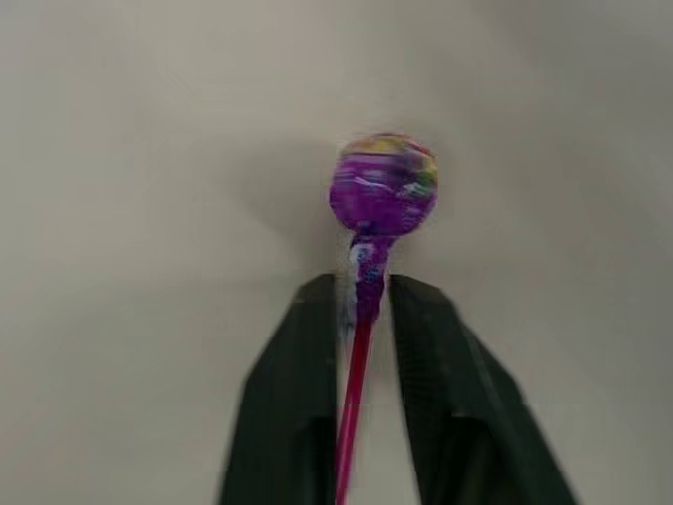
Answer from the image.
extra camera distance point 197,195 compared to point 512,400 (cm) ... 3.7
point 403,285 depth from viewpoint (cm) ... 8.5
estimated depth of point 366,348 (cm) ... 10.0
